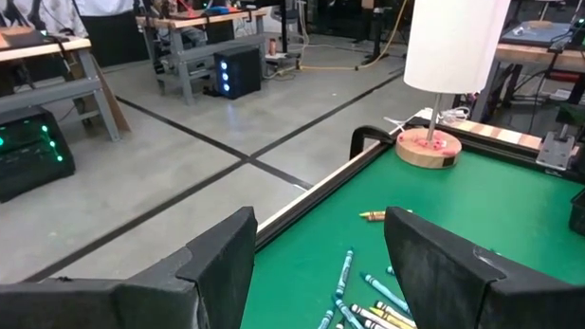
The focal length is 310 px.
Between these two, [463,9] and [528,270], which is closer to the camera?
[528,270]

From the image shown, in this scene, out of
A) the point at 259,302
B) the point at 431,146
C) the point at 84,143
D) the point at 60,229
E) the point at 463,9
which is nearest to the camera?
the point at 259,302

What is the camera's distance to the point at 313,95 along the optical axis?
287.4 centimetres

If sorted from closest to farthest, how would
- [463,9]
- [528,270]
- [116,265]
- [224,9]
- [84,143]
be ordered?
[528,270]
[463,9]
[116,265]
[84,143]
[224,9]

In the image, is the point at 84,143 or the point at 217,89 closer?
the point at 84,143

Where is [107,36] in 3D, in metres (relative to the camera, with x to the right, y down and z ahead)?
(-1.807, -1.252, 2.987)

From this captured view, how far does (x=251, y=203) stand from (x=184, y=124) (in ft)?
3.641

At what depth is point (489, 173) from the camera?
63.6cm

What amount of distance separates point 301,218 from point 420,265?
45.2 cm

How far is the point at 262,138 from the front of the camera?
218.3 cm

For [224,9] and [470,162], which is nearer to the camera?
[470,162]

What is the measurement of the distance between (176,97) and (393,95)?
6.589 feet

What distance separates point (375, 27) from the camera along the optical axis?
10.734ft

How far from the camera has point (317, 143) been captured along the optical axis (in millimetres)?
2124

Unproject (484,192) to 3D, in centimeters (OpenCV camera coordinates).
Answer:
(36.5, 5.4, 58.1)

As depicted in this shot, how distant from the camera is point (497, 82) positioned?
202.7cm

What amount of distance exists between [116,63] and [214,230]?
370.3 cm

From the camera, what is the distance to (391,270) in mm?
430

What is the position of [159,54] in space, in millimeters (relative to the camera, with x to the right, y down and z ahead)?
(-1194, -989, 2757)

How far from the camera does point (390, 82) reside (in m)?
3.134

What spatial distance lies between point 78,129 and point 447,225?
2664mm

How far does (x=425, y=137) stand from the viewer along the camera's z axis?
27.48 inches

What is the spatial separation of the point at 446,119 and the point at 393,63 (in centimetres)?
318.0
